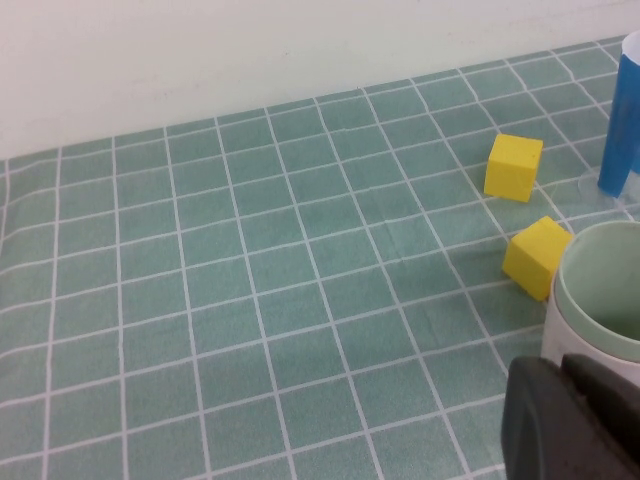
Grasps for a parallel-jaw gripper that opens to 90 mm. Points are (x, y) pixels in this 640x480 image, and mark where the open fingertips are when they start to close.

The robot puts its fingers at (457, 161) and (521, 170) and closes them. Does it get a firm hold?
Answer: No

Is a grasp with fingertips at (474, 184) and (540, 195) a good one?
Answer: Yes

